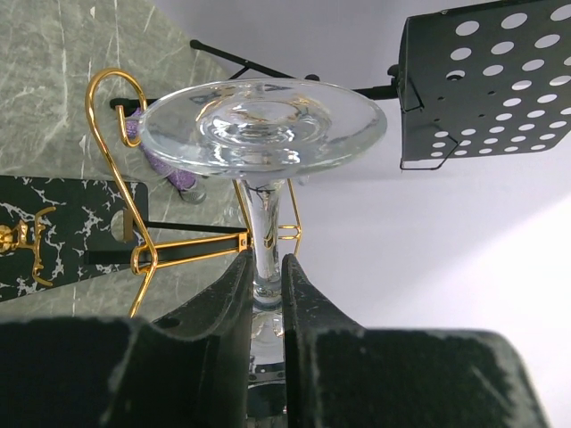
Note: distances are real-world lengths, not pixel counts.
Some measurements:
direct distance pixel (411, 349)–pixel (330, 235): 100.2 cm
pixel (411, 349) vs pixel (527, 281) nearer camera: Pixel (411, 349)
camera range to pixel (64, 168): 47.0 cm
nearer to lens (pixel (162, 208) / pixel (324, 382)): Pixel (324, 382)
